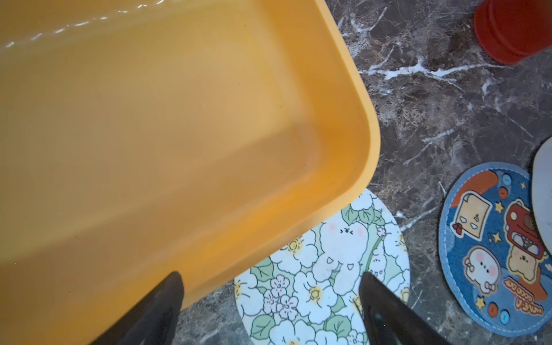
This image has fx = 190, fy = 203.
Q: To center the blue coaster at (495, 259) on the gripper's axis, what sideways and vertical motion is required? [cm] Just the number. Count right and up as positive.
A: [26, -10]
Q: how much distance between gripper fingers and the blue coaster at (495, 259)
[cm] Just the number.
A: 29
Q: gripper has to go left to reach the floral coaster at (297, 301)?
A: No
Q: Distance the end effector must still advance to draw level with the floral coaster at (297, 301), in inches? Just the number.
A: 2
